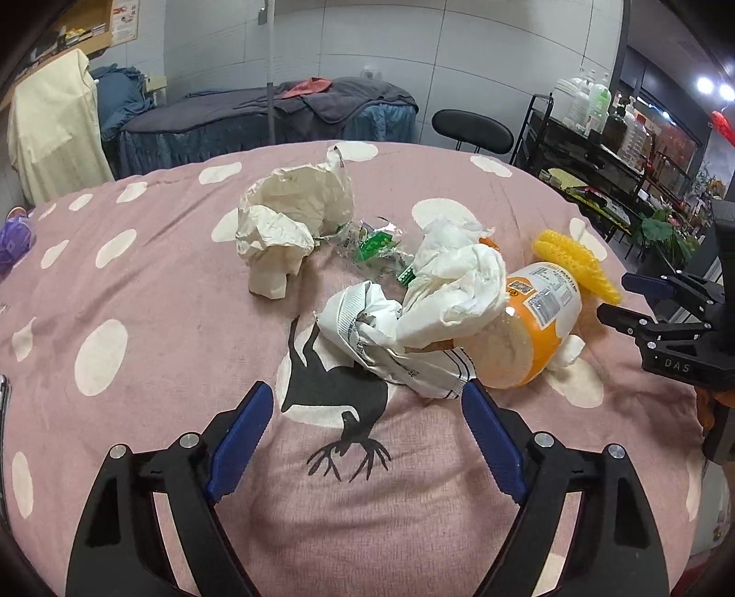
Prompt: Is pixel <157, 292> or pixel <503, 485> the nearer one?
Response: Pixel <503, 485> is nearer.

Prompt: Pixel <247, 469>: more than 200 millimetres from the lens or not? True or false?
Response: False

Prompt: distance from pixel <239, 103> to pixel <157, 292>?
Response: Estimated: 898 millimetres.

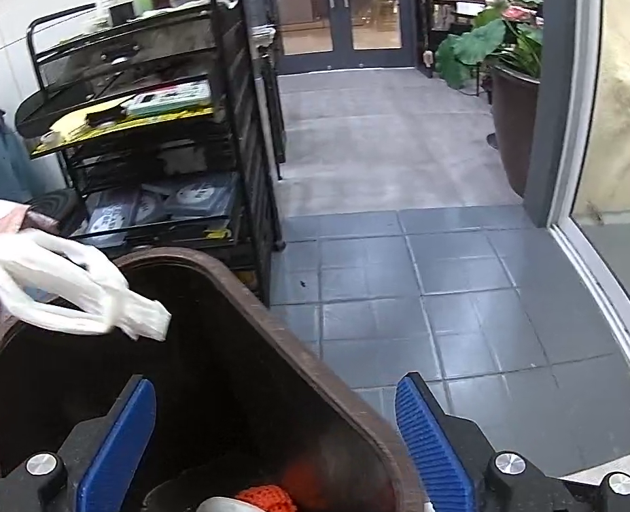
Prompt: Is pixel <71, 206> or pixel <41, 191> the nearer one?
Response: Pixel <71, 206> is nearer.

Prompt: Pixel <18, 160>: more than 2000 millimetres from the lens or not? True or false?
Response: False

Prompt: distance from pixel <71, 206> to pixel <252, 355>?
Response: Estimated: 685 millimetres.

